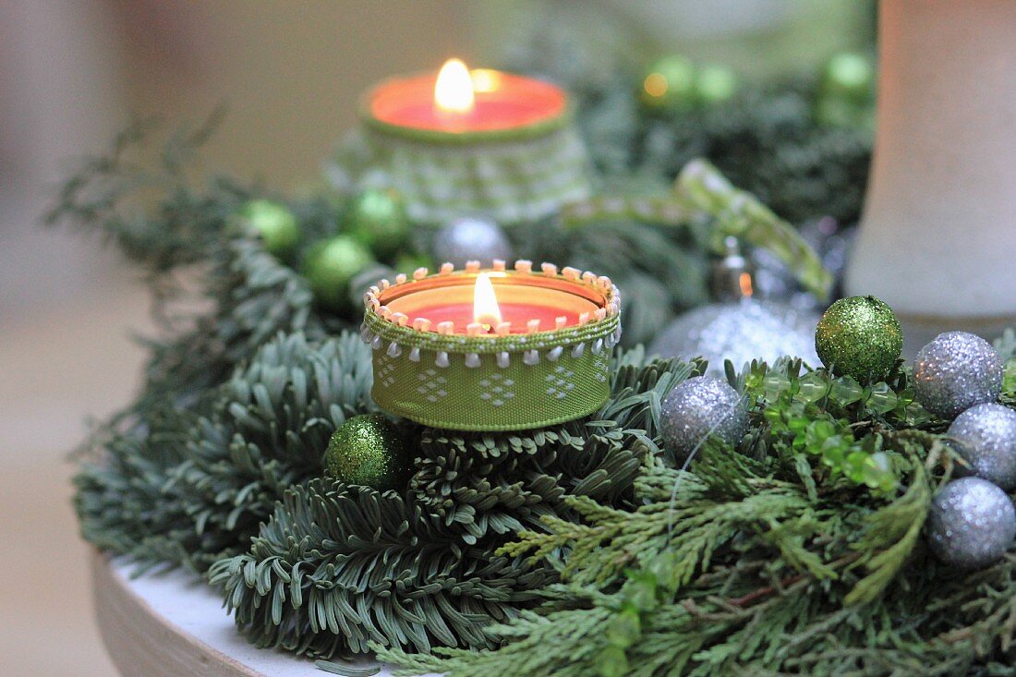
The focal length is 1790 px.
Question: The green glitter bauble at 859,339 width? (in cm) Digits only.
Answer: 1.4

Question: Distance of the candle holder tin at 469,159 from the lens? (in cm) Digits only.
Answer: 39.4

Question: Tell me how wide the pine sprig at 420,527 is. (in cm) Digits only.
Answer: 4.9

